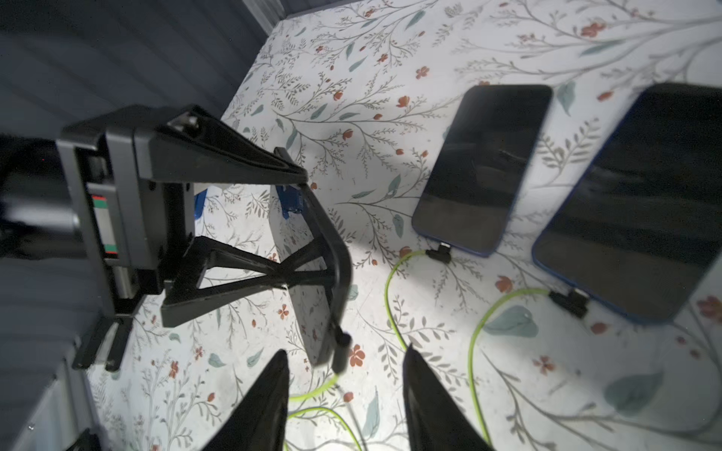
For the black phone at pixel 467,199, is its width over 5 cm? yes
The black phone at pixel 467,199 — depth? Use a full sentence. From where the picture was taken, the black phone at pixel 467,199 is about 21.4 cm away.
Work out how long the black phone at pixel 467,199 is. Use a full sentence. Measured end to end, the black phone at pixel 467,199 is approximately 14.9 cm.
